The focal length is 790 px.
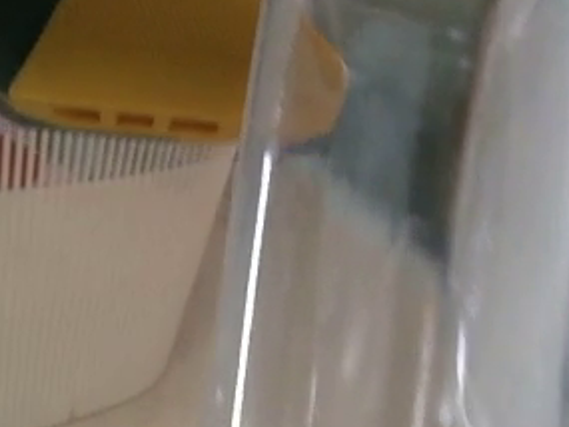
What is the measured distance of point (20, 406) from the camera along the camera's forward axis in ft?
1.517

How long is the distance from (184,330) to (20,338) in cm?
18.7

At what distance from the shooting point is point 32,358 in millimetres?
440

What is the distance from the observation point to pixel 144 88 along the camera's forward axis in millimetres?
154

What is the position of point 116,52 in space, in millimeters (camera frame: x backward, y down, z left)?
(-155, -31, 32)

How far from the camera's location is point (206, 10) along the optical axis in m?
0.160

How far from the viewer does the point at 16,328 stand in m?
0.419

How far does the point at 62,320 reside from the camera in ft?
1.406

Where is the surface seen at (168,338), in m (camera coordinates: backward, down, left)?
(-0.504, 0.081, 0.075)

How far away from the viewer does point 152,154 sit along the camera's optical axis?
15.15 inches

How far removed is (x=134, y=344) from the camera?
0.477 m

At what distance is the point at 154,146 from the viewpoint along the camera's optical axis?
15.05 inches

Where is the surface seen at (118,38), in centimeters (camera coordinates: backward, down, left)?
(-15.5, -3.4, 3.2)
